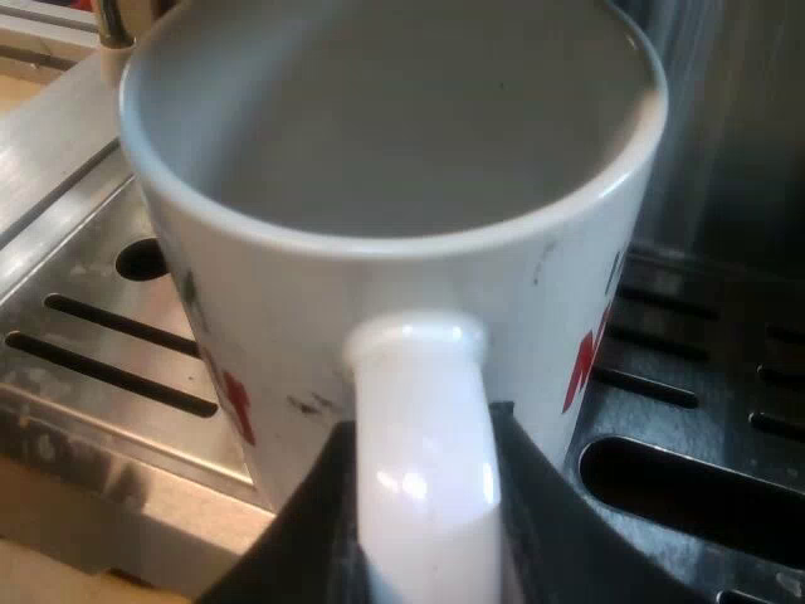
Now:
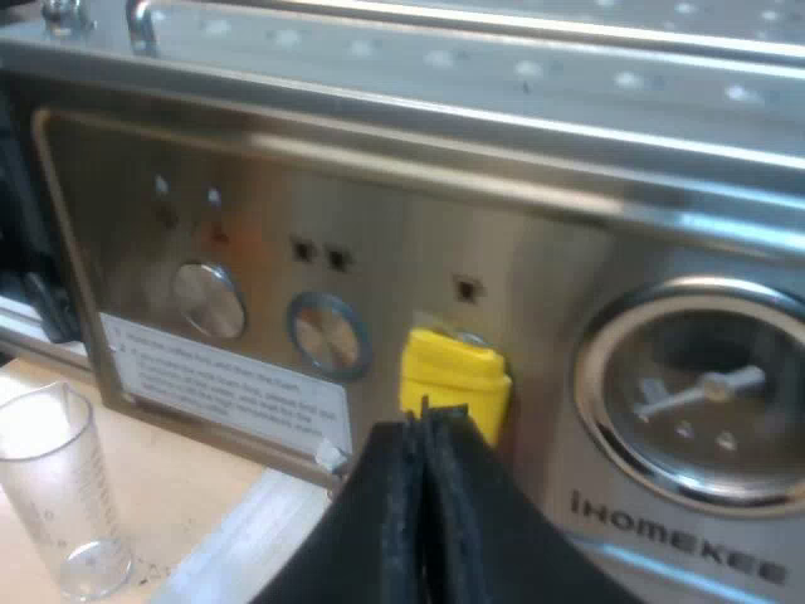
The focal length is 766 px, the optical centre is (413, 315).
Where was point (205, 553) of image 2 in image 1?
out of view
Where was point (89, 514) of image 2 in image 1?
out of view
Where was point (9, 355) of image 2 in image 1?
out of view
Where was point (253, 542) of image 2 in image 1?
[3, 164]
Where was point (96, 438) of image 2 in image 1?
out of view
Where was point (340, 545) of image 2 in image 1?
on the gripper
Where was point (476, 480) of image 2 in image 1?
on the gripper
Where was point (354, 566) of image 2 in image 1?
on the gripper
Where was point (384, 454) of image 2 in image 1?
on the gripper
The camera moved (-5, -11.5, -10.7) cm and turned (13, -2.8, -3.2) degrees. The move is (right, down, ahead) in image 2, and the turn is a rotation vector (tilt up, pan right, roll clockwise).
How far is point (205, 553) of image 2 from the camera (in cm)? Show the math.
Match in image 1: out of view, so can't triangulate
Depth ≈ 39.5 cm
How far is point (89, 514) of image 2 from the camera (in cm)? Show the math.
Match in image 1: out of view, so can't triangulate
Depth ≈ 39.6 cm
